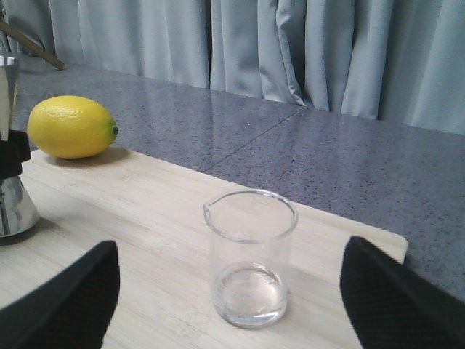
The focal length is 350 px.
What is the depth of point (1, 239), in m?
0.26
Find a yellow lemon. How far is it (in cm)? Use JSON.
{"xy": [70, 126], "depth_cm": 33.6}
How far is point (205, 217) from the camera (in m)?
0.18
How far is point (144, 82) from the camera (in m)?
0.75
